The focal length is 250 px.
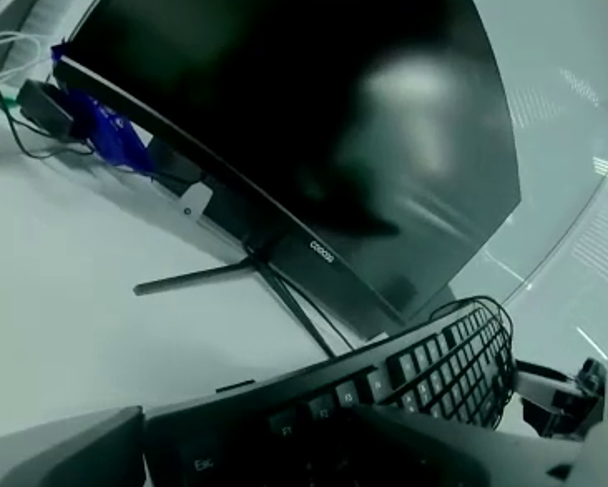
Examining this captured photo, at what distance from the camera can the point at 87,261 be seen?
15.5 centimetres

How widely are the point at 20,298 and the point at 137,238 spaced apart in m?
0.141

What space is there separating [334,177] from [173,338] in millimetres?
213

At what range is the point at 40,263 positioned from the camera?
118 millimetres

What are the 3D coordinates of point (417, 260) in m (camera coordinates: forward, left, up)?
(0.390, -0.178, -0.022)

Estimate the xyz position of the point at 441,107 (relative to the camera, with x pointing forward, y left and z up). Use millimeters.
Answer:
(269, -158, 156)

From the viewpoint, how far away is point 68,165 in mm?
219

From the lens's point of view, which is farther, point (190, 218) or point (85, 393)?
point (190, 218)

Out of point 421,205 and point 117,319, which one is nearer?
point 117,319

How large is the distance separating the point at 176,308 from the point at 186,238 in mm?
131

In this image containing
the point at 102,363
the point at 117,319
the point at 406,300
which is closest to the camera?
the point at 102,363

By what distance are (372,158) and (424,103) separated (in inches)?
3.42

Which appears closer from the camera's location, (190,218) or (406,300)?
(190,218)

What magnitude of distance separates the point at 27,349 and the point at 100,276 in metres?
0.086

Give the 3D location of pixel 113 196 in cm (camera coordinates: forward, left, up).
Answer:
(24.7, 22.0, 6.4)

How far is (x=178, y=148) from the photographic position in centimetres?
18.2

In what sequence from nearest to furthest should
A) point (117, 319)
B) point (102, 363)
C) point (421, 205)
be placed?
point (102, 363)
point (117, 319)
point (421, 205)

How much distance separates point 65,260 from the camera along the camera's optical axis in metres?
0.138

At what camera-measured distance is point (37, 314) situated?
0.310ft

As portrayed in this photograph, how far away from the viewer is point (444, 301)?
1.981 ft

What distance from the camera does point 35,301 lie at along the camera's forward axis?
0.099 metres

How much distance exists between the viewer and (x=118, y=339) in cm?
13.2

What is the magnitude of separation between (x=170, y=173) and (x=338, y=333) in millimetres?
401
